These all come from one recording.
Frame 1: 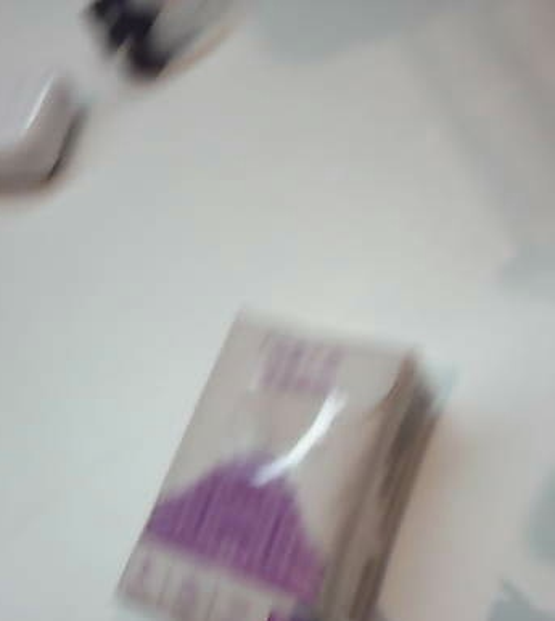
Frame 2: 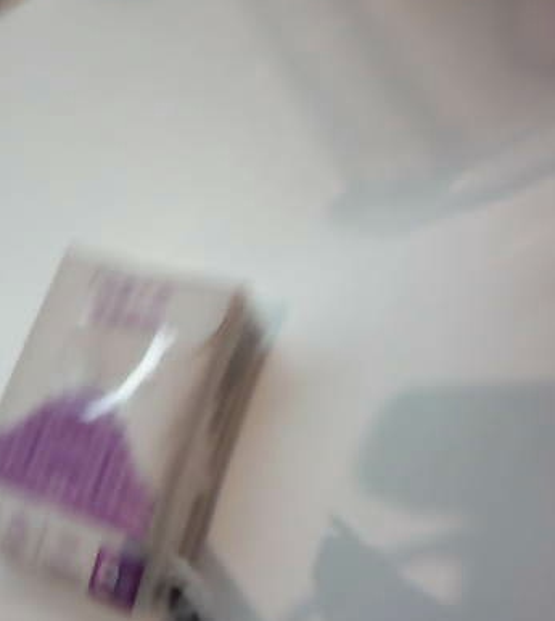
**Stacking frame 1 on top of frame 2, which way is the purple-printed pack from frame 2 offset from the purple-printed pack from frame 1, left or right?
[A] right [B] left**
B

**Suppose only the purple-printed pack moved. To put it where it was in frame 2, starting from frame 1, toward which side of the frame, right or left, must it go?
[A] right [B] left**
B

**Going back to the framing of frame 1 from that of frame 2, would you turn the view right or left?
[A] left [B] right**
A

